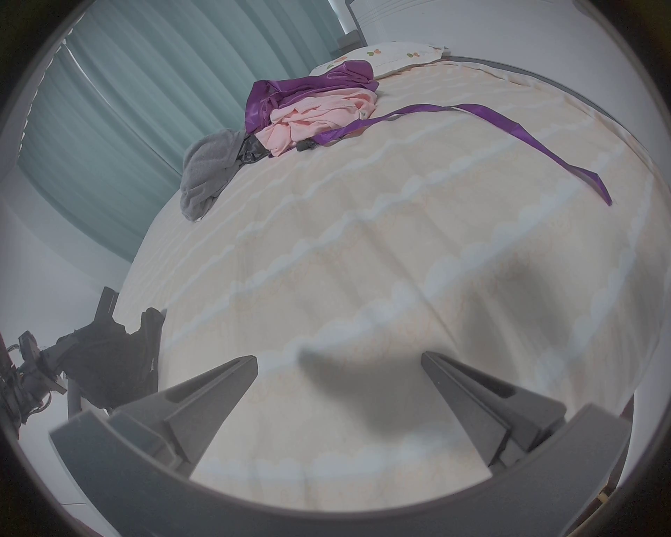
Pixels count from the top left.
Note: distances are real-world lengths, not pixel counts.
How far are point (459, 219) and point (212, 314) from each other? Roughly 241 mm
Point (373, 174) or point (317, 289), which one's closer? Point (317, 289)
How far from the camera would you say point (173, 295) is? Roughly 238 mm
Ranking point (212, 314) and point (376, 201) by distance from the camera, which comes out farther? Point (212, 314)
